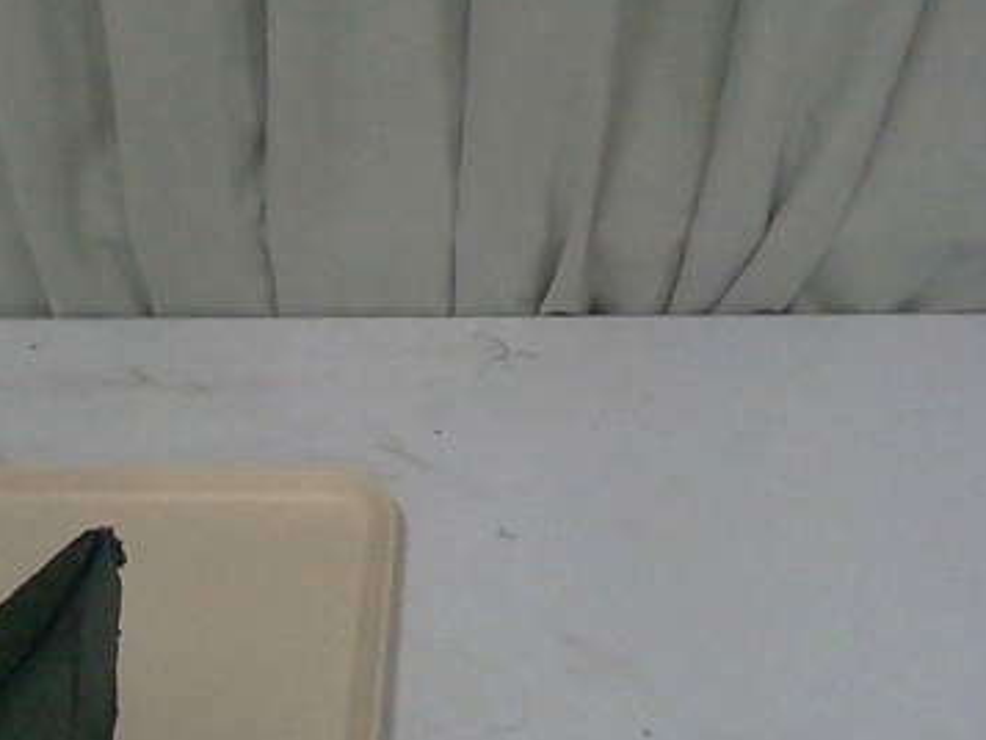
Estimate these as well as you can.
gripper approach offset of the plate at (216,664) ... 210 millimetres
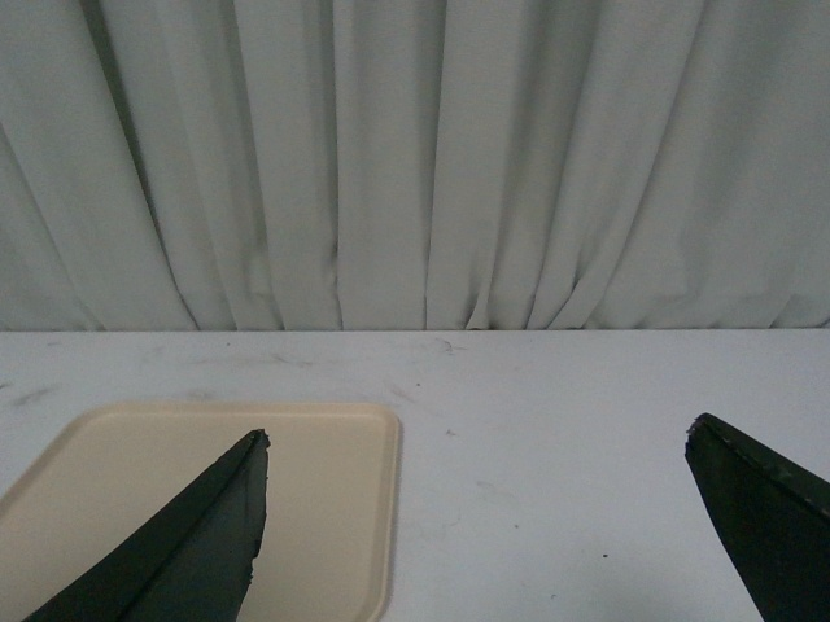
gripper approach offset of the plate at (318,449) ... 260 millimetres
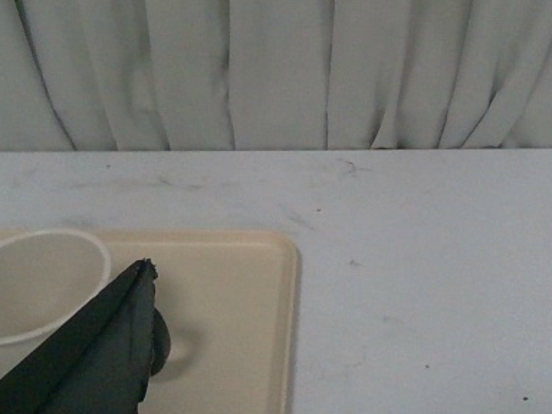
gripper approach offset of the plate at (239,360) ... 183 millimetres
